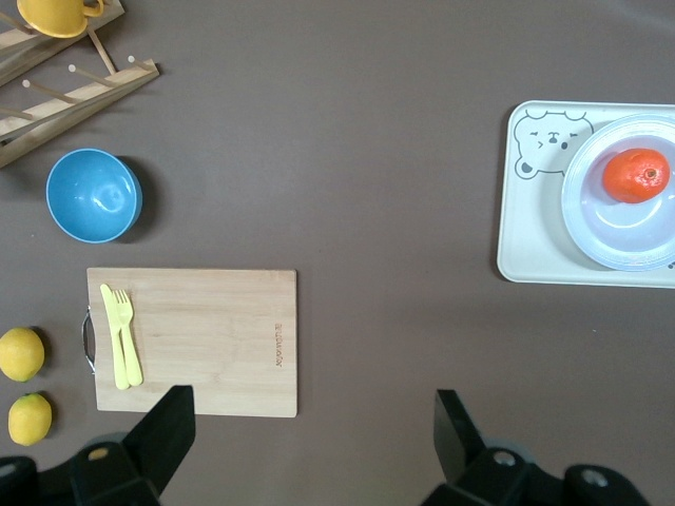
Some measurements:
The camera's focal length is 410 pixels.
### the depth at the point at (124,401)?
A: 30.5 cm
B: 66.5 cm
B

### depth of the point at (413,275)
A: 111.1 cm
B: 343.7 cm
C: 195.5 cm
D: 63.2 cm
D

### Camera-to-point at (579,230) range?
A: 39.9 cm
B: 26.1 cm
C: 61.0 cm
C

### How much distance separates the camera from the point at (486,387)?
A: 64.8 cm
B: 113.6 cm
A

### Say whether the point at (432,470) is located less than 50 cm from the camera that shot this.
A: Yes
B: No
B

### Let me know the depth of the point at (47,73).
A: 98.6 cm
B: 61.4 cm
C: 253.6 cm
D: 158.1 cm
B

